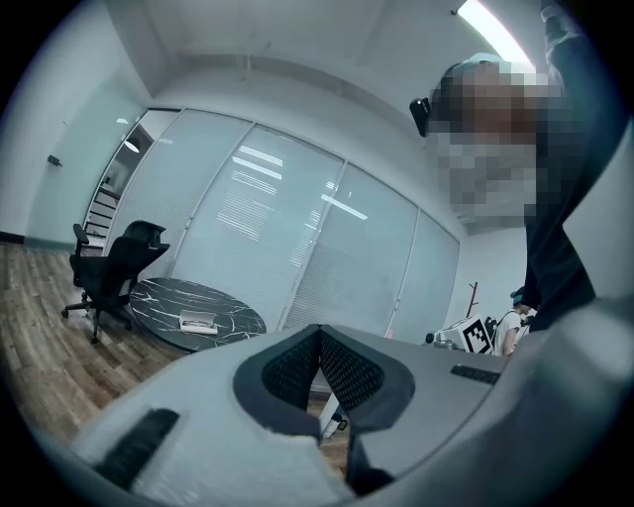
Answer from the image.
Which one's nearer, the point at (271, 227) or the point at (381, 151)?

point at (271, 227)

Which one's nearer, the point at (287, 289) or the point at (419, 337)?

point at (287, 289)

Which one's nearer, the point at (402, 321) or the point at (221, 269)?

point at (221, 269)

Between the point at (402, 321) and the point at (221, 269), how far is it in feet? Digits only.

6

